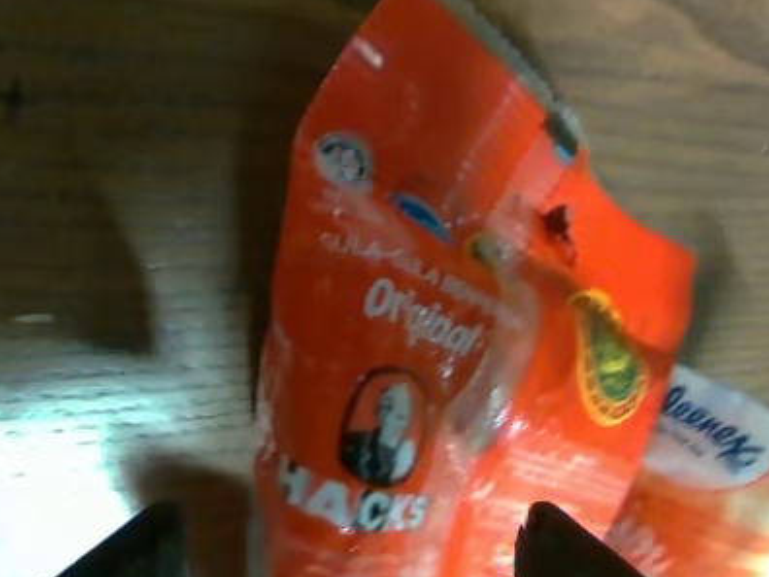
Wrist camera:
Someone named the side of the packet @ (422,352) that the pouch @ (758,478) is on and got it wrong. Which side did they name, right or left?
left
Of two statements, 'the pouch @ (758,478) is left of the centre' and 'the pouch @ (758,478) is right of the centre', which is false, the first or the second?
the first
